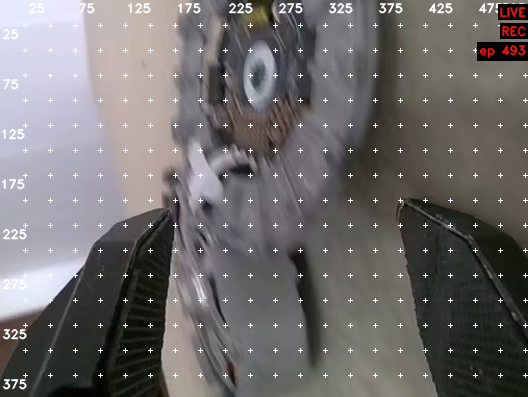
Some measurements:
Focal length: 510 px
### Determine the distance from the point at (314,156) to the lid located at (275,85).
2.3 cm.

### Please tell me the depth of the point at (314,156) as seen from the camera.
11.0 cm.

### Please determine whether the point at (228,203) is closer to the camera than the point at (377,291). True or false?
False.

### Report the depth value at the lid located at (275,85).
12.2 cm.

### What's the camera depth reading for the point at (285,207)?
12.4 cm.

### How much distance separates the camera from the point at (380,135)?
11.3 cm.

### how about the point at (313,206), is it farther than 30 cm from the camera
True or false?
False.

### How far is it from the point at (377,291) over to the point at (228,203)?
4.8 cm.

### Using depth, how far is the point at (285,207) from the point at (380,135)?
2.8 cm.

